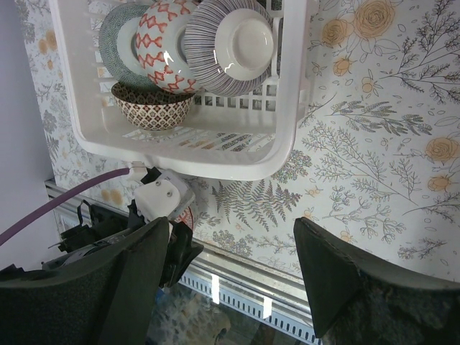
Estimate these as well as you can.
Give the true size of the leaf-patterned bowl at (157, 111) along its longest axis. Answer in a sentence.
Answer:
I'd say 9 cm.
